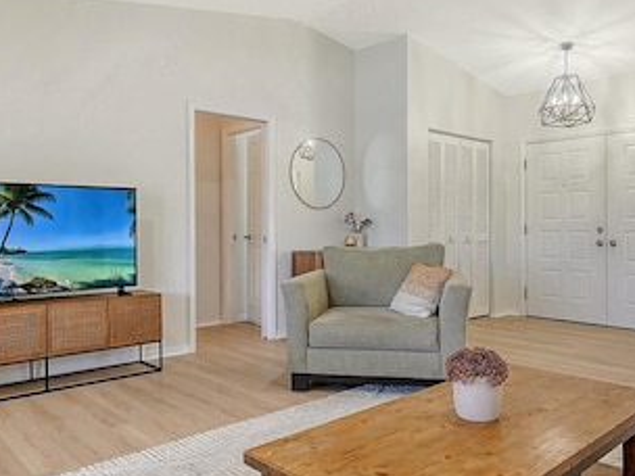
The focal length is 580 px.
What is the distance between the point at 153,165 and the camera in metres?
4.34

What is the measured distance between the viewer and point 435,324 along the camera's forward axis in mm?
3383

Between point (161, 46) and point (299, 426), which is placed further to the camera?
point (161, 46)

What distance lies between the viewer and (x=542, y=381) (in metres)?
2.18

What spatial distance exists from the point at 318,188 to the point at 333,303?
1602 millimetres

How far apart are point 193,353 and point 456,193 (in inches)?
116

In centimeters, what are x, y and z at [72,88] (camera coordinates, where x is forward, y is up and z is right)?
(396, 101, -164)

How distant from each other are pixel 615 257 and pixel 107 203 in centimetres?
460

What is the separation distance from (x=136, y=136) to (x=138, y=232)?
2.28 ft

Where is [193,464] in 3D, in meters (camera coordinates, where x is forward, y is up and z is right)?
(2.50, -0.95, -0.51)

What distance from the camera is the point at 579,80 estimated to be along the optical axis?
17.4ft

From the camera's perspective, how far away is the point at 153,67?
429cm

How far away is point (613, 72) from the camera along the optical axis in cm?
540

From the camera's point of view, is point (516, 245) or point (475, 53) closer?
point (475, 53)

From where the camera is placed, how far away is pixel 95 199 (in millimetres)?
3884

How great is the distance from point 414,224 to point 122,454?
3.22 metres

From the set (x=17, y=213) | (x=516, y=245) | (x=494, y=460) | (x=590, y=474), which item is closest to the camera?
(x=494, y=460)

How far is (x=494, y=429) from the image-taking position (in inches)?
68.2

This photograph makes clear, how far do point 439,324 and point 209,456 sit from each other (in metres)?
1.48

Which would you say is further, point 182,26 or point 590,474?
point 182,26

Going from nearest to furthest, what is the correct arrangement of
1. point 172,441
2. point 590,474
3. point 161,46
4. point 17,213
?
point 590,474 → point 172,441 → point 17,213 → point 161,46

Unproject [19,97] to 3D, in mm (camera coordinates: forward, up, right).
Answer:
(3769, 901, -1880)

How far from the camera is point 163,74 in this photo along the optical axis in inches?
171
